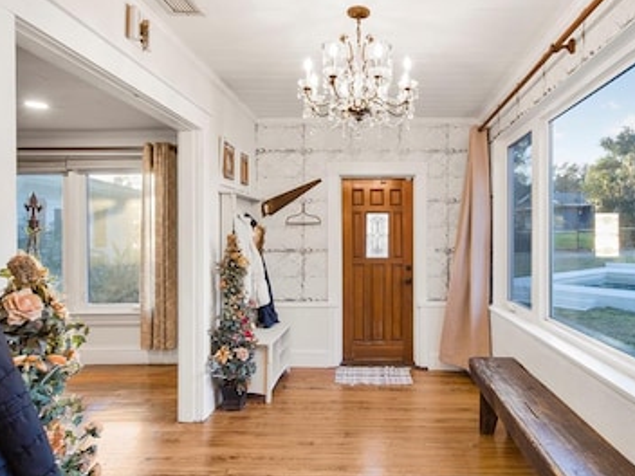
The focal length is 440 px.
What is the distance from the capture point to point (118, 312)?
5161 millimetres

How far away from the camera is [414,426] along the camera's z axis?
10.1 ft

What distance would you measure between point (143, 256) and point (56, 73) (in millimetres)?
2048

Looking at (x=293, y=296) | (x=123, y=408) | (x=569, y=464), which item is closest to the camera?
(x=569, y=464)

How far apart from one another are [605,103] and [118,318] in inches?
195

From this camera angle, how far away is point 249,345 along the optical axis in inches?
140

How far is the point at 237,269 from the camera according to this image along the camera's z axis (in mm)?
3590

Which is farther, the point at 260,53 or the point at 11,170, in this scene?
the point at 260,53

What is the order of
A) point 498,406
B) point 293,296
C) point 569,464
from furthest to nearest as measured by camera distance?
point 293,296 > point 498,406 > point 569,464

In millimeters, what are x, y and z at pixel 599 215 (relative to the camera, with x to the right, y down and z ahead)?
(1534, -123, 2187)

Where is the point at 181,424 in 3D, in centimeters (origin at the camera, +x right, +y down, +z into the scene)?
(-92, 132, 336)

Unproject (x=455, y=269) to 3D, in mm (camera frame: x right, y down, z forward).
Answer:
(1357, 300, 4111)

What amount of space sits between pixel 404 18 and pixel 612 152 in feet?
4.28

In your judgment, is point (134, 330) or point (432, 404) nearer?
point (432, 404)

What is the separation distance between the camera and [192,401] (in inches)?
133

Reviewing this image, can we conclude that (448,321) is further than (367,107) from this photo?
Yes

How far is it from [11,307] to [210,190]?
2.15m

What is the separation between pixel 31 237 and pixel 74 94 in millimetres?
1739

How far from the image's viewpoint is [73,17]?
193cm

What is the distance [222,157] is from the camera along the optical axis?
3.62 m

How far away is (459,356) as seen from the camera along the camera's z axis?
4.08 meters

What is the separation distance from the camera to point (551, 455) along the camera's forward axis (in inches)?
65.8

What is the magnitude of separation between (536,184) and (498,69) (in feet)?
2.90
